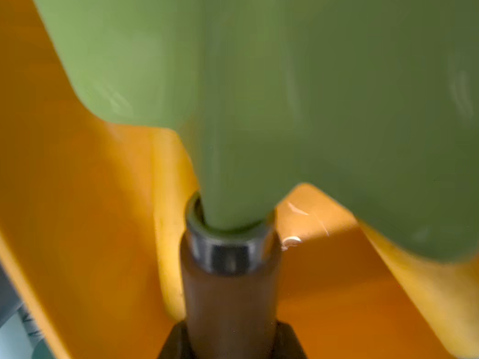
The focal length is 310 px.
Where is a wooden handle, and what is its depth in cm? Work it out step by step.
Position in the image: (474, 319)
Endpoints: (413, 303), (472, 261)
Size in the image = √((472 − 413)² + (303 − 261)²) = 72 px
True size ≈ 2.3 cm
Depth = focal length × true size / size in the image = 310 × 2.3 / 72 = 9.9 cm
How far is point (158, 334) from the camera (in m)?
0.143
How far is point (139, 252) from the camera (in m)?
0.152
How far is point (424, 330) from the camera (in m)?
0.123
